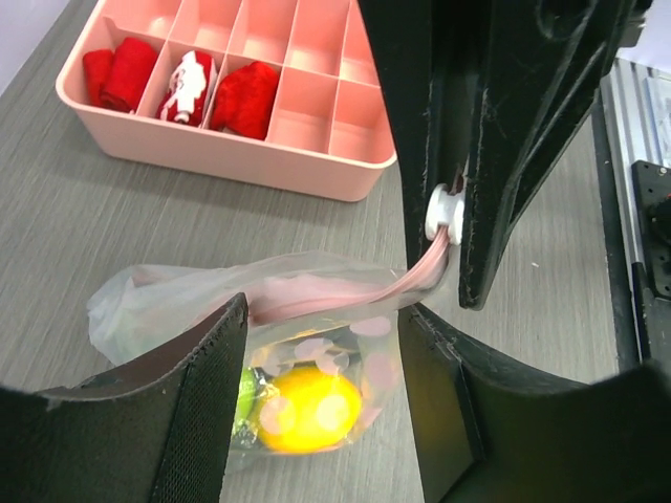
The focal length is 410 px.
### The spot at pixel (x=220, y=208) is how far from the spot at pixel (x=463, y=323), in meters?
roughly 0.28 meters

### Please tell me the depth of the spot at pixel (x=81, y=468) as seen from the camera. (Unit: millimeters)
Around 50 millimeters.

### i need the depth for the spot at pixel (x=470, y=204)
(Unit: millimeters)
Approximately 105 millimeters.

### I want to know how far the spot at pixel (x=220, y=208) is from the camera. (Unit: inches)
Estimated at 17 inches.

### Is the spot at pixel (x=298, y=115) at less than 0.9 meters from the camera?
Yes

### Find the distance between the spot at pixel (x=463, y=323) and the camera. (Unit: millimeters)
The spot at pixel (x=463, y=323) sits about 423 millimeters away.

